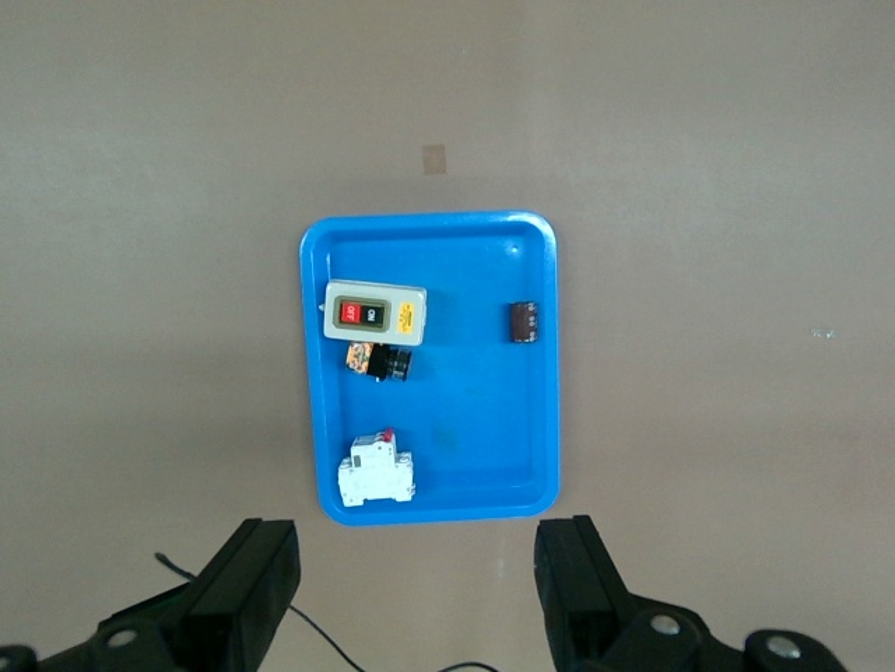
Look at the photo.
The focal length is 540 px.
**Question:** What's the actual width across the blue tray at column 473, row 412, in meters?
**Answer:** 0.264 m

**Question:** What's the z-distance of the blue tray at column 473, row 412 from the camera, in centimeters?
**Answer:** 61.0 cm

